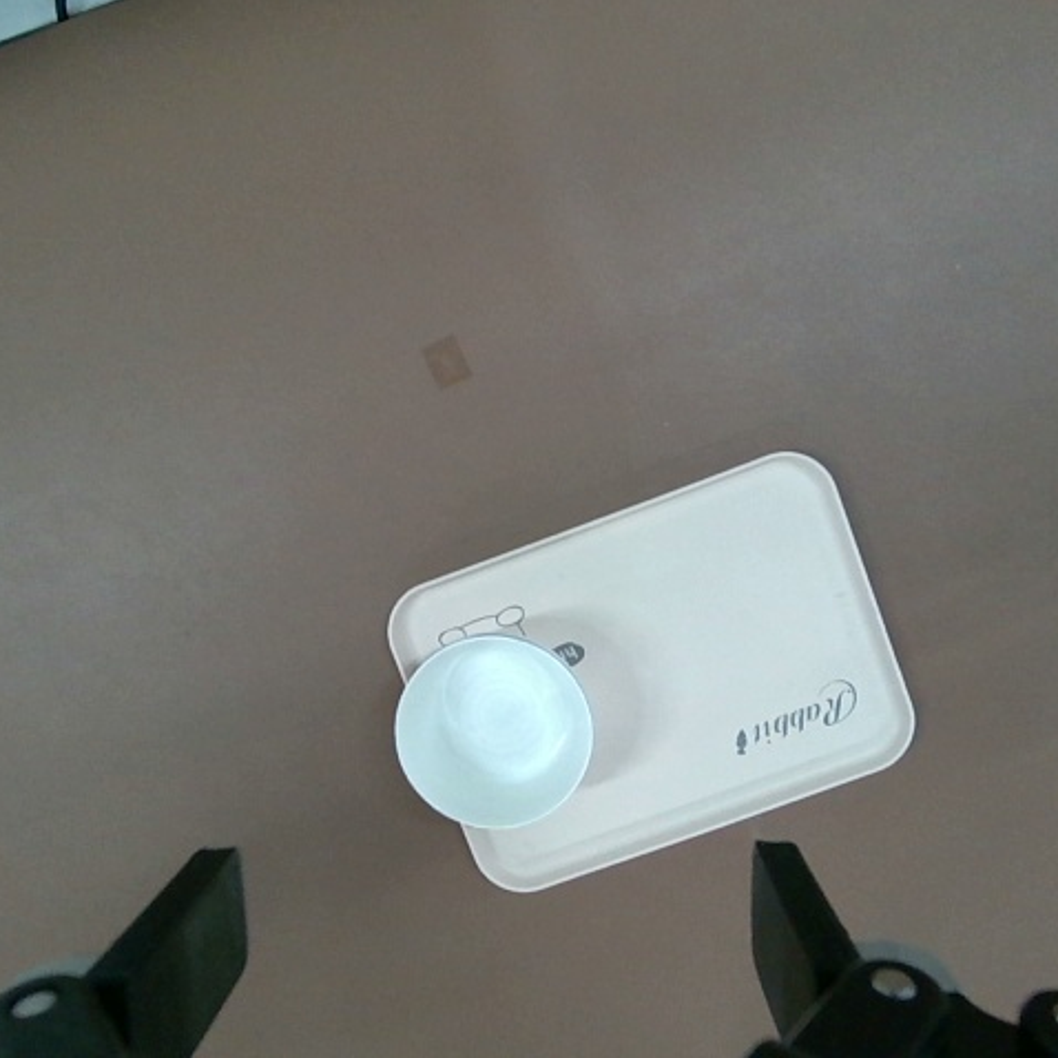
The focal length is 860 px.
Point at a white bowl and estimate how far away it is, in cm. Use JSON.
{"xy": [492, 713], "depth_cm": 55.3}
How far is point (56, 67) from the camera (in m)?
0.547
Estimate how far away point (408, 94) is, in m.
0.541
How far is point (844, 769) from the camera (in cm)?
56.4
